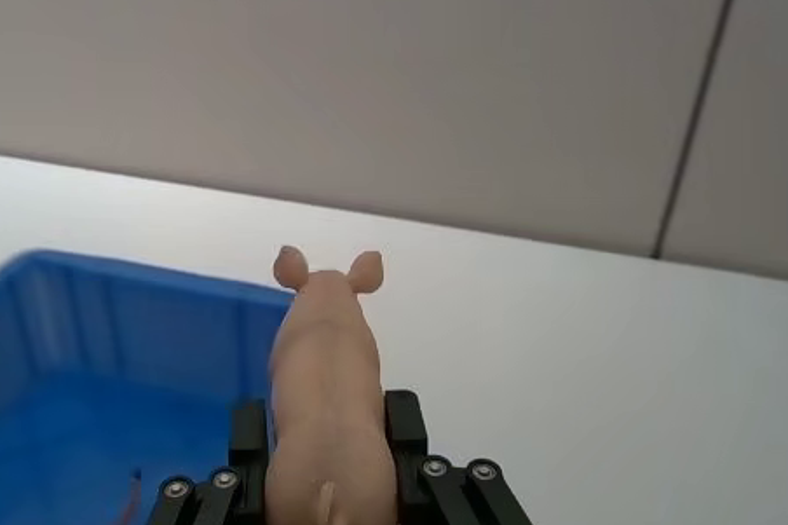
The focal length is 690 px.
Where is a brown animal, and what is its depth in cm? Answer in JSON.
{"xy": [330, 477], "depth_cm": 13.9}
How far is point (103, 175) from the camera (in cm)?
60.8
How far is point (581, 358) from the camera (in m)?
0.391
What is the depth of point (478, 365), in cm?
38.7
